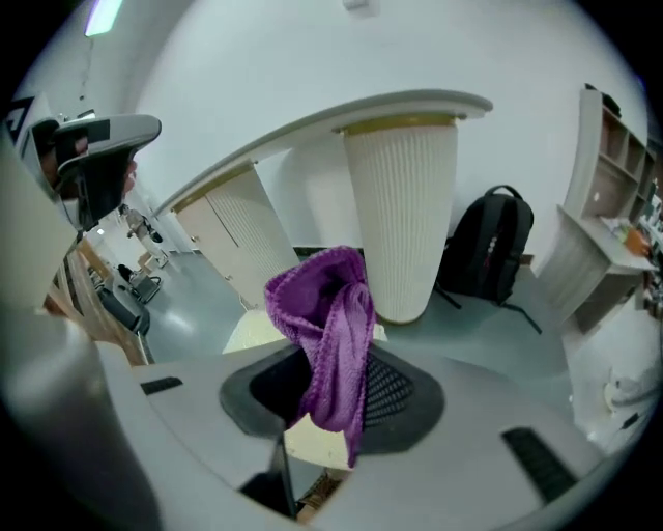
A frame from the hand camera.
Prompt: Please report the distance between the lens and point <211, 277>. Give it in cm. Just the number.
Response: 145

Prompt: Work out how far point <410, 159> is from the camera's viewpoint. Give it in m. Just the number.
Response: 0.24

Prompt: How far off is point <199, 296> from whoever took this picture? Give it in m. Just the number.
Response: 1.30

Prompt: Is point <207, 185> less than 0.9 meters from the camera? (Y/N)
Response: Y

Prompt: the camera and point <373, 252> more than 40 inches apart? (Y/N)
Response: N

